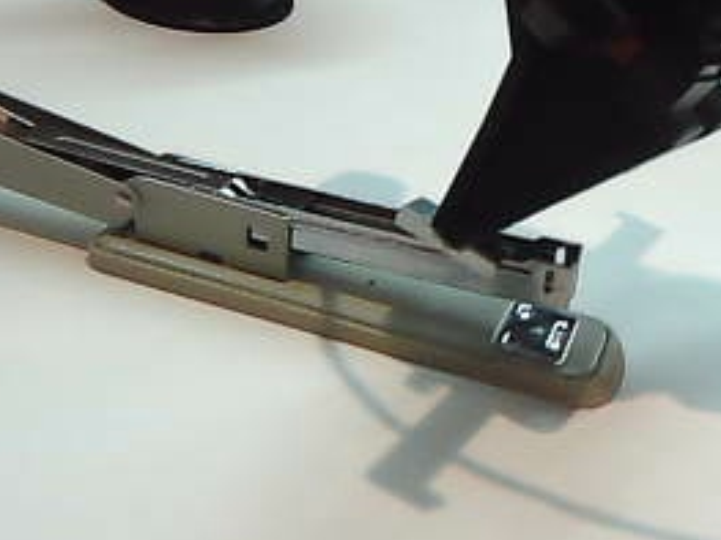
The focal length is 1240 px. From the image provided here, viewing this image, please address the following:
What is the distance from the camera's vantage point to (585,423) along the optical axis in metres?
0.345

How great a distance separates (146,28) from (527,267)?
0.816 ft

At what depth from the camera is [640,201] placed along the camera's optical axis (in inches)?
18.01

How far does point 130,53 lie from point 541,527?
0.292 m

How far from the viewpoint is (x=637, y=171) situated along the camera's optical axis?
47.7cm

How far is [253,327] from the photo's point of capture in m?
0.371

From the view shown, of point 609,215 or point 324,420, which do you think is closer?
point 324,420

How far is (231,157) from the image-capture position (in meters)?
0.456

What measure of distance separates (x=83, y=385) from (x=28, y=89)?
17.7 centimetres

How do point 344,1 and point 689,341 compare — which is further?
point 344,1

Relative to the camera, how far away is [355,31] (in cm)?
56.3

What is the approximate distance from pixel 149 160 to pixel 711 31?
0.179 metres

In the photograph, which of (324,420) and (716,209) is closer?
(324,420)

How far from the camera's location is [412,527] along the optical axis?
307 millimetres

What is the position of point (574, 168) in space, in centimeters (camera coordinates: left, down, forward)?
(-5.5, -2.6, 31.7)

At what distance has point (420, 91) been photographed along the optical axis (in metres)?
0.517

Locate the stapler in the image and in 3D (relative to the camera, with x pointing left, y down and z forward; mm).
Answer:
[198,215], at (47, -16, 378)

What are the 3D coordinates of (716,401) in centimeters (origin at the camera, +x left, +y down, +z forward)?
(-10.5, 3.9, 35.8)
